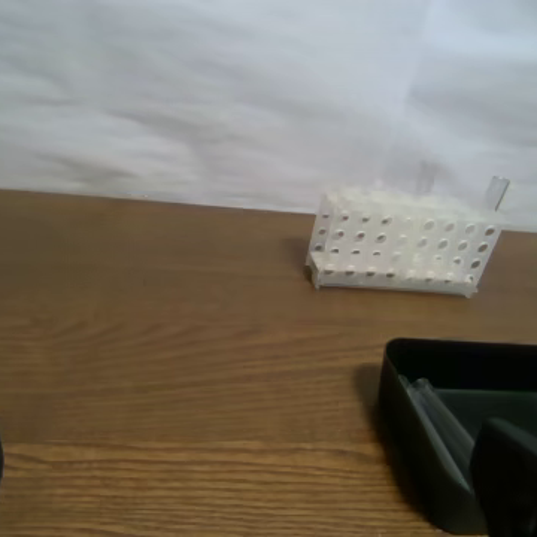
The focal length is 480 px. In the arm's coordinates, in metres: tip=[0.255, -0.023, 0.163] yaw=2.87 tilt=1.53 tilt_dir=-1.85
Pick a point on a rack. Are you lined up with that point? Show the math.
Rack: pixel (404, 243)
Where the gripper would land if lowered vertically: below the image
Offset right in the image ~ 0.176 m
Offset up in the image ~ 0.371 m
Image right, in the arm's axes = (cos(yaw), sin(yaw)) = (cos(2.87), sin(2.87)) = (-0.963, 0.268)
Image up, in the arm's axes = (-sin(yaw), cos(yaw)) = (-0.268, -0.963)
Move = offset right * image right + offset up * image up = 0.176 * (-0.963, 0.268) + 0.371 * (-0.268, -0.963) = (-0.269, -0.310) m
Target = tip + move = (0.255, -0.023) + (-0.269, -0.310) = (-0.014, -0.333) m
Distance to move = sqrt((-0.269)**2 + (-0.310)**2) = 0.410 m
Lined up (within 0.02 m)? 0.410 >= 0.02, so no
